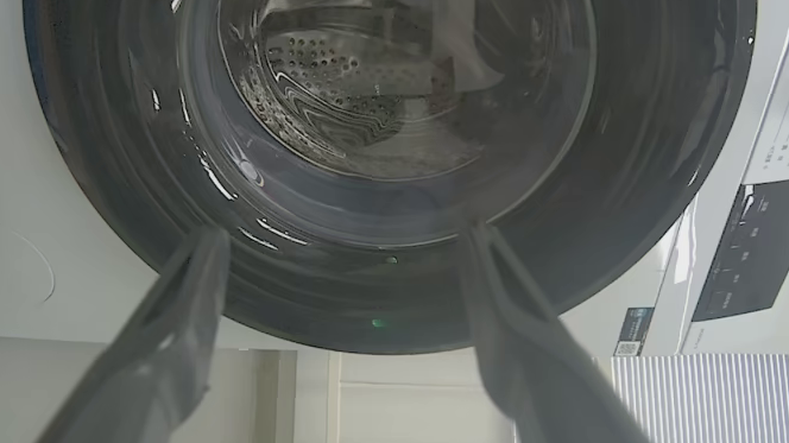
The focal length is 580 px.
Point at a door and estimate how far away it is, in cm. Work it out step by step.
Location: (681, 29)
Edges: (32, 71), (748, 71)
Apparent size = 748 - 32 = 716 px
Real size ≈ 49.1 cm
Depth = focal length * real size / apparent size = 580 * 49.1 / 716 = 39.8 cm
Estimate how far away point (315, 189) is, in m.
0.545
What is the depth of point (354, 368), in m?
2.066
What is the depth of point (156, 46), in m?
0.425
